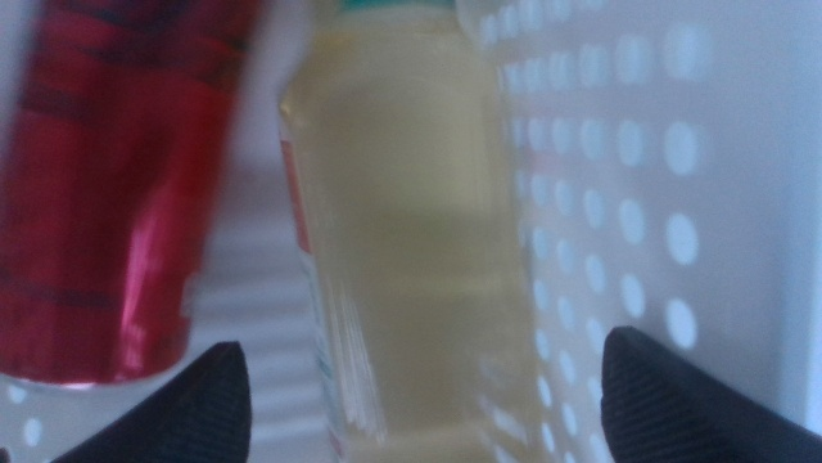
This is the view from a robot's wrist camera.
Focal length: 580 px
Verify: TCP axis passes within 2 cm of the yellow-drink bottle at (411, 219). (yes/no)

Yes

how much further forward from fingertips to the yellow-drink bottle at (411, 219)
Use a full sentence.

The approach-axis offset between the TCP and the yellow-drink bottle at (411, 219) is 8.2 cm.

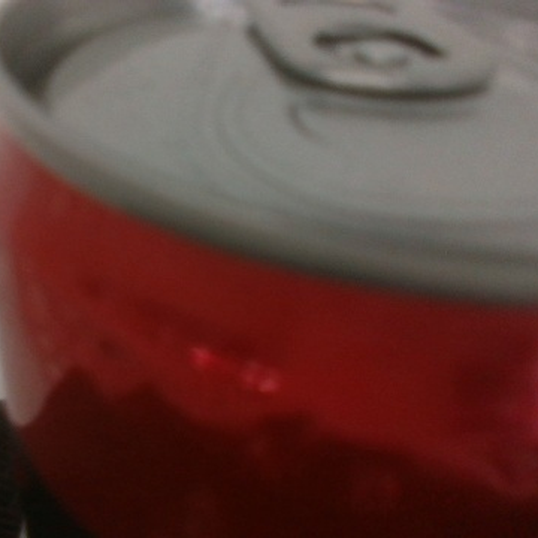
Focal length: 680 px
how much further forward from fingertips to the can at (319, 299)
Use a full sentence.

The approach-axis offset between the TCP and the can at (319, 299) is 17.0 cm.

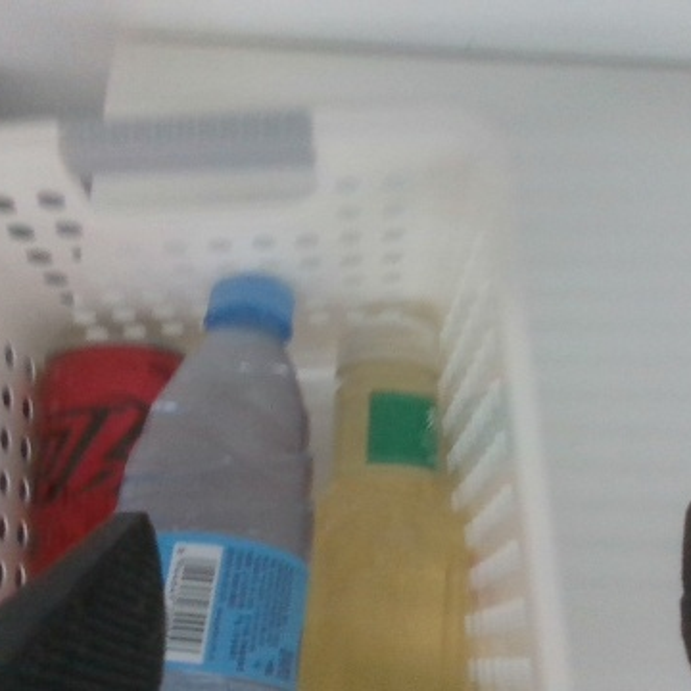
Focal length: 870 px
how much further forward from fingertips to the red soda can at (96, 440)
Use a full sentence.

The approach-axis offset between the TCP and the red soda can at (96, 440) is 19.3 cm.

